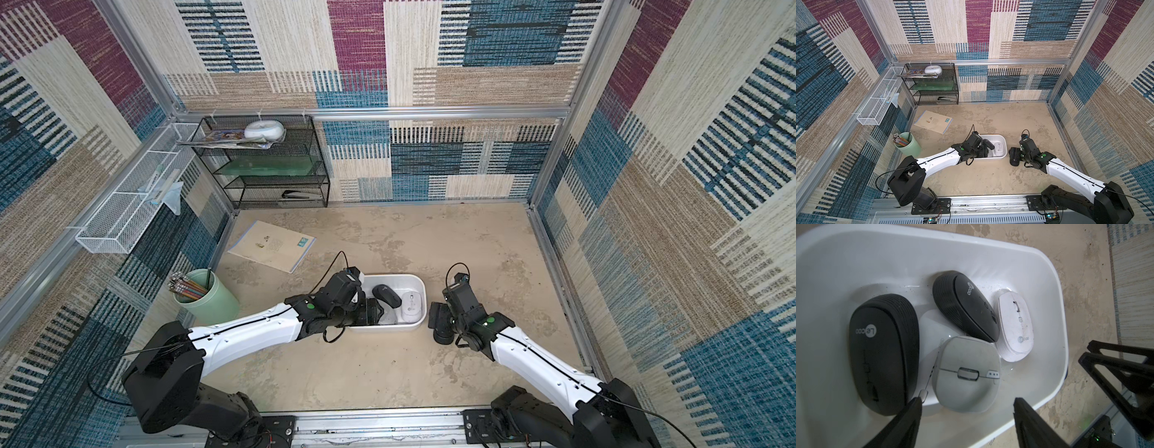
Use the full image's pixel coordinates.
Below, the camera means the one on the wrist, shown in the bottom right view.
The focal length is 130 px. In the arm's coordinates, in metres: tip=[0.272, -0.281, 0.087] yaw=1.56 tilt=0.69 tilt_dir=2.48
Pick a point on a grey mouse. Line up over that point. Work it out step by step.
Grey mouse: at (966, 373)
Spot straight below the gripper: (966, 400)
Error right in the picture ≈ 0.000 m
Error up in the picture ≈ 0.020 m
Picture right, in the arm's axes = (cos(yaw), sin(yaw)) = (cos(1.56), sin(1.56)) = (0.011, 1.000)
Picture up, in the arm's axes = (-sin(yaw), cos(yaw)) = (-1.000, 0.011)
Move = error right · picture right + error up · picture up = 0.000 · (0.011, 1.000) + 0.020 · (-1.000, 0.011) = (-0.020, 0.000) m
New position = tip + move = (0.272, -0.281) + (-0.020, 0.000) = (0.252, -0.281) m
Distance to move = √((-0.020)² + 0.000²) = 0.02000 m
Lined up before the move (within 0.02 m)? 0.02000 ≥ 0.02, so no
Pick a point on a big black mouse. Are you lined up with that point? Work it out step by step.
Big black mouse: at (883, 350)
Spot straight below the gripper: (966, 400)
Error right in the picture ≈ -0.058 m
Error up in the picture ≈ 0.038 m
Picture right, in the arm's axes = (cos(yaw), sin(yaw)) = (cos(1.56), sin(1.56)) = (0.011, 1.000)
Picture up, in the arm's axes = (-sin(yaw), cos(yaw)) = (-1.000, 0.011)
Move = error right · picture right + error up · picture up = -0.058 · (0.011, 1.000) + 0.038 · (-1.000, 0.011) = (-0.039, -0.058) m
New position = tip + move = (0.272, -0.281) + (-0.039, -0.058) = (0.233, -0.339) m
Distance to move = √((-0.039)² + (-0.058)²) = 0.070 m
Lined up (within 0.02 m)? 0.070 ≥ 0.02, so no
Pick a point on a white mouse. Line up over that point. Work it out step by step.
White mouse: at (1015, 326)
Spot straight below the gripper: (966, 400)
Error right in the picture ≈ 0.089 m
Error up in the picture ≈ 0.063 m
Picture right, in the arm's axes = (cos(yaw), sin(yaw)) = (cos(1.56), sin(1.56)) = (0.011, 1.000)
Picture up, in the arm's axes = (-sin(yaw), cos(yaw)) = (-1.000, 0.011)
Move = error right · picture right + error up · picture up = 0.089 · (0.011, 1.000) + 0.063 · (-1.000, 0.011) = (-0.062, 0.090) m
New position = tip + move = (0.272, -0.281) + (-0.062, 0.090) = (0.210, -0.191) m
Distance to move = √((-0.062)² + 0.090²) = 0.109 m
Lined up before the move (within 0.02 m)? 0.109 ≥ 0.02, so no
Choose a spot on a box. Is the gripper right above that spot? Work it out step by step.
Box: at (873, 253)
Spot straight below the gripper: (966, 400)
Error right in the picture ≈ -0.066 m
Error up in the picture ≈ 0.102 m
Picture right, in the arm's axes = (cos(yaw), sin(yaw)) = (cos(1.56), sin(1.56)) = (0.011, 1.000)
Picture up, in the arm's axes = (-sin(yaw), cos(yaw)) = (-1.000, 0.011)
Move = error right · picture right + error up · picture up = -0.066 · (0.011, 1.000) + 0.102 · (-1.000, 0.011) = (-0.103, -0.065) m
New position = tip + move = (0.272, -0.281) + (-0.103, -0.065) = (0.169, -0.346) m
Distance to move = √((-0.103)² + (-0.065)²) = 0.122 m
Lined up (within 0.02 m)? 0.122 ≥ 0.02, so no
